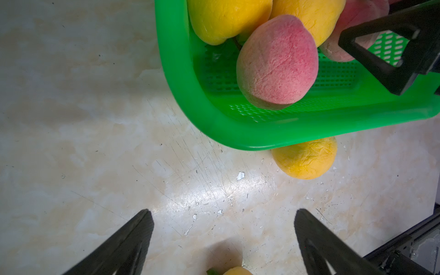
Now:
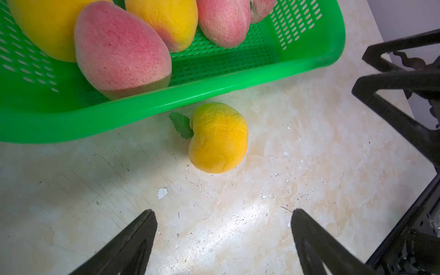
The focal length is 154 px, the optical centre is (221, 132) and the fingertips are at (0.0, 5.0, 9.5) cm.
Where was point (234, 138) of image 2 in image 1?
[330, 160]
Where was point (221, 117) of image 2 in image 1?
[327, 140]
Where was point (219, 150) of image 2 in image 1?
[316, 167]
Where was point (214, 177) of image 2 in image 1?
[279, 173]
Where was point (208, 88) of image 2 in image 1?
[338, 127]
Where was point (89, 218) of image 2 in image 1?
[189, 181]
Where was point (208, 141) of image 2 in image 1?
[311, 158]
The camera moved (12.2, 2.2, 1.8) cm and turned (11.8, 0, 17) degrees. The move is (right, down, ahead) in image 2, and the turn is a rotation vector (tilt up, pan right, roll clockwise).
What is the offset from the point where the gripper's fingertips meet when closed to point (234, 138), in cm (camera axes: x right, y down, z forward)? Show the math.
Same point in image 1: (330, 160)
Lens distortion: small
Corrected for the turn = (330, 160) rotated by (-11.8, 0, -17) degrees = (342, 159)
Shift in x = 342 - 234 = 108 px
Pixels from centre = 342 - 221 = 121 px
Depth = (focal length · move right - pixels from centre · move ahead) / shift = (154 · 12.2 - 121 · 1.8) / 108 = (1878.8 - 217.8) / 108 = 1661 / 108 = 15.4 cm
Right of the camera = (x - centre x) · depth / focal length = (234 - 221) · 15.4 / 154 = 1.3 cm
Down from the camera = (y - centre y) · depth / focal length = (138 - 132) · 15.4 / 154 = 0.6 cm
Offset = (right, down, depth) - fingertips = (1.3, 0.6, 15.4) - (0.0, 5.0, 9.5) = (1.3, -4.4, 5.9) cm
Would closing now pinch that exact spot? no
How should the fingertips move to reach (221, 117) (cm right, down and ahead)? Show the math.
Same point in image 1: (327, 140)
Lens distortion: small
Corrected for the turn = (327, 140) rotated by (-11.8, 0, -17) degrees = (331, 140)
Shift in x = 331 - 221 = 110 px
Pixels from centre = 331 - 221 = 110 px
Depth = (focal length · move right - pixels from centre · move ahead) / shift = (154 · 12.2 - 110 · 1.8) / 110 = (1878.8 - 198) / 110 = 1680.8 / 110 = 15.3 cm
Right of the camera = (x - centre x) · depth / focal length = (221 - 221) · 15.3 / 154 = 0.0 cm
Down from the camera = (y - centre y) · depth / focal length = (117 - 132) · 15.3 / 154 = -1.5 cm
Offset = (right, down, depth) - fingertips = (0.0, -1.5, 15.3) - (0.0, 5.0, 9.5) = (0.0, -6.5, 5.8) cm
Would closing now pinch that exact spot? no
